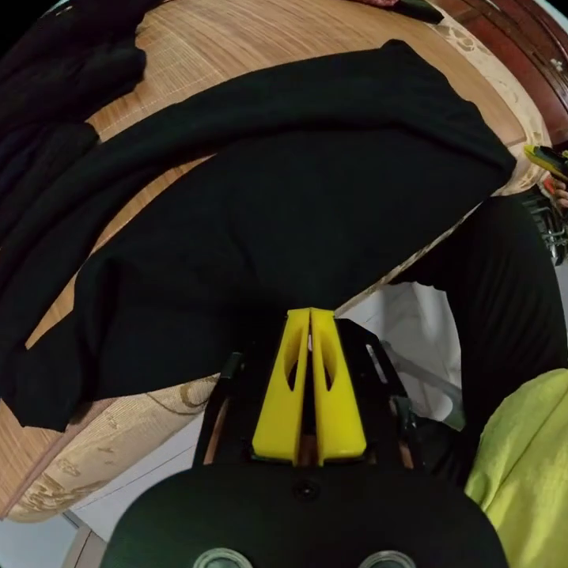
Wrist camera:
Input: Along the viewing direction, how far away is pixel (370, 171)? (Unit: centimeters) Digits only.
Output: 20.3
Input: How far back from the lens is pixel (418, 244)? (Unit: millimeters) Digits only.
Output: 233
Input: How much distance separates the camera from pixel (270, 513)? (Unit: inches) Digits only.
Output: 1.3
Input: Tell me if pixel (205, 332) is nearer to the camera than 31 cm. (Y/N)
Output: Y
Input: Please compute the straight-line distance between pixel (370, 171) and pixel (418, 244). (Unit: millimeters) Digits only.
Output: 102
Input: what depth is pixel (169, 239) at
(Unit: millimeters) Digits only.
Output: 167
